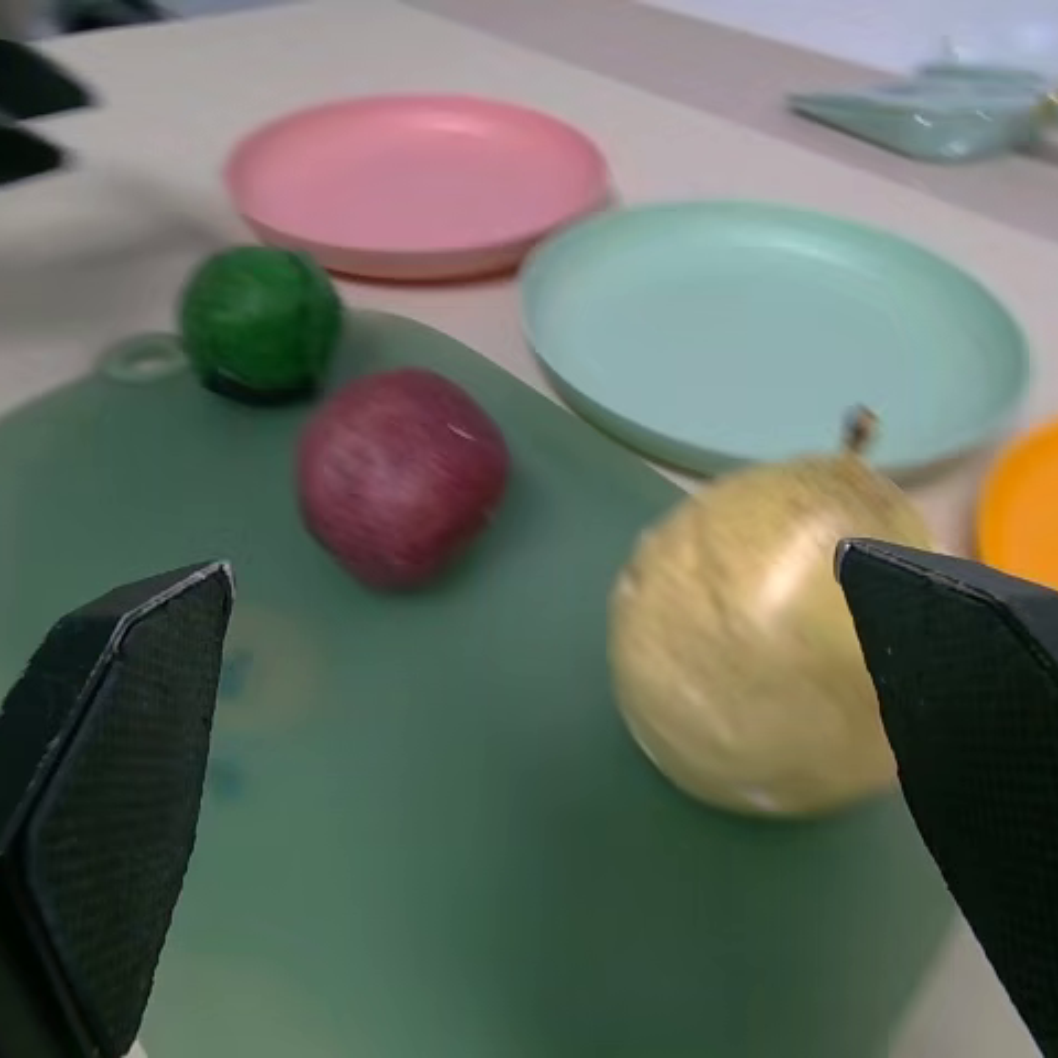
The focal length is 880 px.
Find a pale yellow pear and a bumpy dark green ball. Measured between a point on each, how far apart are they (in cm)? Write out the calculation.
Pale yellow pear: pixel (741, 684), depth ≈ 16.9 cm
Bumpy dark green ball: pixel (261, 309), depth ≈ 28.9 cm
Offset in the image plane ≈ 15.8 cm
Depth offset = 28.9 − 16.9 = 12.0 cm
Total distance = √(offset in the image plane² + depth offset²) = √(15.8² + 12.0²) = 19.8 cm
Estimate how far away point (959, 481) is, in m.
0.297
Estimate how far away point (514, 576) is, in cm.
26.4
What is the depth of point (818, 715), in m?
0.166
